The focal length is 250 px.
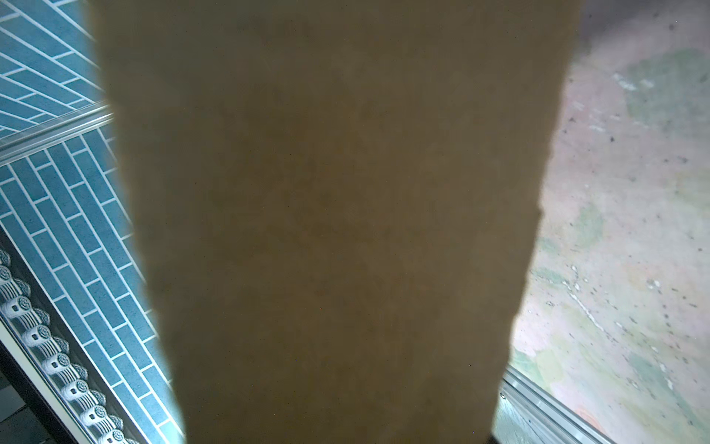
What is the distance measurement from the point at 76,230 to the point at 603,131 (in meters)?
0.996

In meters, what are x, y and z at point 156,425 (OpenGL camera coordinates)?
(-0.574, -0.503, -0.699)

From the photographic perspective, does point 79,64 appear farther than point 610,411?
Yes

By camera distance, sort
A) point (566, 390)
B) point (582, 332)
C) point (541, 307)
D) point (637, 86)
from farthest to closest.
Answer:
point (566, 390) > point (541, 307) > point (582, 332) > point (637, 86)

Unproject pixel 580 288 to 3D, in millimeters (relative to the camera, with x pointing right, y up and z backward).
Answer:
(175, -41, -199)

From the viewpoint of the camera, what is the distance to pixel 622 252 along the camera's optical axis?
0.160 metres

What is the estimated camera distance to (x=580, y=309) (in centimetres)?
20.9

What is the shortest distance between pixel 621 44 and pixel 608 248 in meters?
0.113

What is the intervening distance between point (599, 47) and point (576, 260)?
0.438ft

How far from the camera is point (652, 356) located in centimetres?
17.1

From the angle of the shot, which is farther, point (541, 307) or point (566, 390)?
point (566, 390)

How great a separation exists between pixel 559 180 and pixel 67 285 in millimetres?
1016

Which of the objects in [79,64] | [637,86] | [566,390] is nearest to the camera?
[637,86]

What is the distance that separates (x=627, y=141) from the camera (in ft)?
0.441

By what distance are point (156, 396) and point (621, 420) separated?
3.178ft

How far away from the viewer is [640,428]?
8.06 inches

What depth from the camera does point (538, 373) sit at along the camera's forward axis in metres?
0.304

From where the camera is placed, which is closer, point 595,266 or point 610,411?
point 595,266

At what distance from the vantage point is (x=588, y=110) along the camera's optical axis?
0.472ft

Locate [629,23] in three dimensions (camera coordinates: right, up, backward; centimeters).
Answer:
(12.3, 9.1, -11.6)

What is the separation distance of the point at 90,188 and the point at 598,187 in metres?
0.974

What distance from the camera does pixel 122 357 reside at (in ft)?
2.204

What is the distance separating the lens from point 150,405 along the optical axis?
27.26 inches
